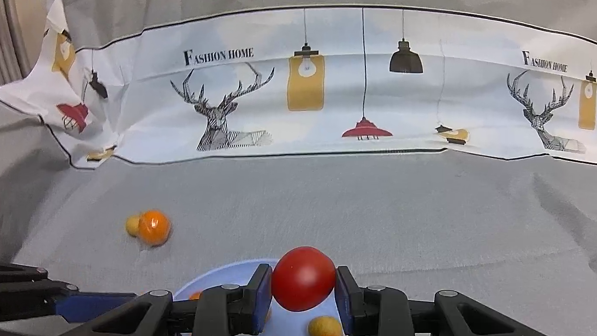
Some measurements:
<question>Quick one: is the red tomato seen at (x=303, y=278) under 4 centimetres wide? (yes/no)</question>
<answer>Yes.</answer>
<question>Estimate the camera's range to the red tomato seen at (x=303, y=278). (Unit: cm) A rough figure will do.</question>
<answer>13 centimetres.</answer>
